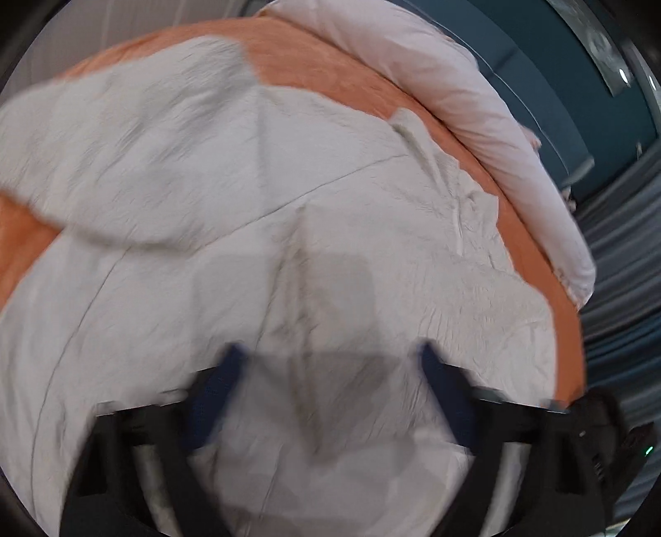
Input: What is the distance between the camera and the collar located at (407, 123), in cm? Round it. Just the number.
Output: 27
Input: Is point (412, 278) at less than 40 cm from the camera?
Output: yes
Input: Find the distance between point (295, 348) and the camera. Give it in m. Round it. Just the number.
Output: 0.12
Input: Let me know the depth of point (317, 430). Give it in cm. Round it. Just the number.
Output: 10
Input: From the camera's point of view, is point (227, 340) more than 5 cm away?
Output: yes
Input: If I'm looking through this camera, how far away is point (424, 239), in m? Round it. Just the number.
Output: 0.21
